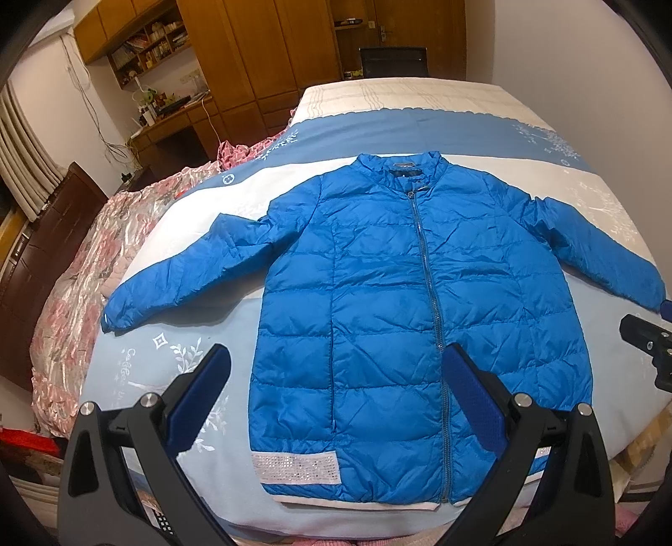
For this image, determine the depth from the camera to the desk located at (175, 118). I'd estimate 166.8cm.
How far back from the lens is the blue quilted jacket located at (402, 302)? About 29.6cm.
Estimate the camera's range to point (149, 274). Depth: 41.0cm.
